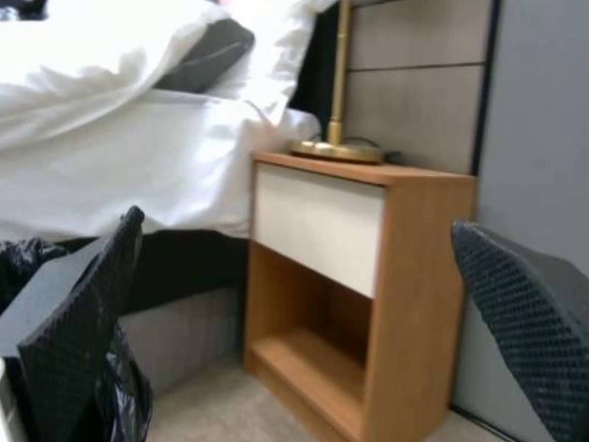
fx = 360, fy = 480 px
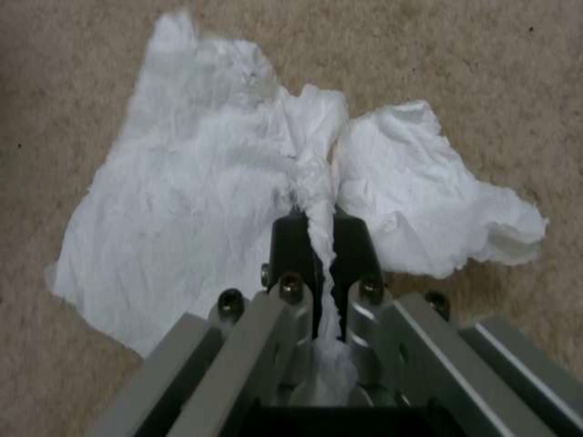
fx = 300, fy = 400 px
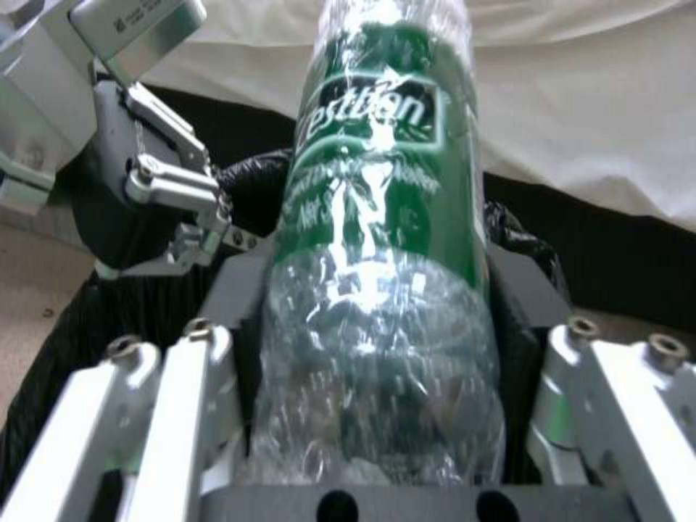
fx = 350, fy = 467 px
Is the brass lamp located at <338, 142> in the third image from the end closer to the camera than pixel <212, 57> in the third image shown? no
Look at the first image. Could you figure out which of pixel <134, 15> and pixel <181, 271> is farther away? pixel <181, 271>
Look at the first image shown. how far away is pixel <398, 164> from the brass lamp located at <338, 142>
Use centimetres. 18
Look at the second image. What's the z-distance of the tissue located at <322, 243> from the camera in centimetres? 11
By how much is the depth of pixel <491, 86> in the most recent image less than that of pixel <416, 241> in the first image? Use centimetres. 23
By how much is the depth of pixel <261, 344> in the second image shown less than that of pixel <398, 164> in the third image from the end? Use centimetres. 83
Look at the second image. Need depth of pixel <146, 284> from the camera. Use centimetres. 14
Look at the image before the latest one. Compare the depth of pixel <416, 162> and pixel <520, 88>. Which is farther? pixel <520, 88>
